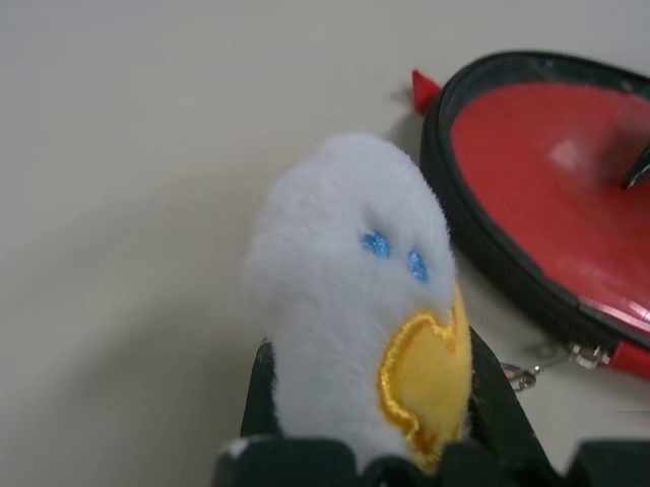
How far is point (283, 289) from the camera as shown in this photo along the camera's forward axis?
0.207 feet

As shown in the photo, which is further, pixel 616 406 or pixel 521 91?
pixel 521 91

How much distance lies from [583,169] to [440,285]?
146 mm

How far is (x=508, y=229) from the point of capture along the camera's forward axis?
0.147m

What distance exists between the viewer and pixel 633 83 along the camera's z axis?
21.5 centimetres

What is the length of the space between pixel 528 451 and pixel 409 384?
1.01 inches

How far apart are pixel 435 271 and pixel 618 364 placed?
0.096 m

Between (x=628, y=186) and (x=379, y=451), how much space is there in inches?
6.68

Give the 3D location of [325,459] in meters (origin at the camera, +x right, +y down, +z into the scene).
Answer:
(0.000, 0.033, 0.061)

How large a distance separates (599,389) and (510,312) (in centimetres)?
3.7

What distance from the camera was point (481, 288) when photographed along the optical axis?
15.4cm

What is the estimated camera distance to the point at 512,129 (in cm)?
18.7

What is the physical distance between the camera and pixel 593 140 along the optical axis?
7.44 inches

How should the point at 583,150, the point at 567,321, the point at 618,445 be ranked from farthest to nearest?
the point at 583,150, the point at 567,321, the point at 618,445

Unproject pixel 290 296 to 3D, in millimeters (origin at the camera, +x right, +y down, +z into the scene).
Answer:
(-5, 8, 63)

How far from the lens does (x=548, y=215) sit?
15.5 cm

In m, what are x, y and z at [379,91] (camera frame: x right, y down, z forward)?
(0.032, -0.087, 0.233)

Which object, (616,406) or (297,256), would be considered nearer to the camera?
(297,256)

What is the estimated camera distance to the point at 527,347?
0.142m

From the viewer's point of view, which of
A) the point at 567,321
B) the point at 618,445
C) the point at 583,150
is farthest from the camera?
the point at 583,150

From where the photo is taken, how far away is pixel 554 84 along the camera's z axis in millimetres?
212

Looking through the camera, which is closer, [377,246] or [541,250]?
[377,246]
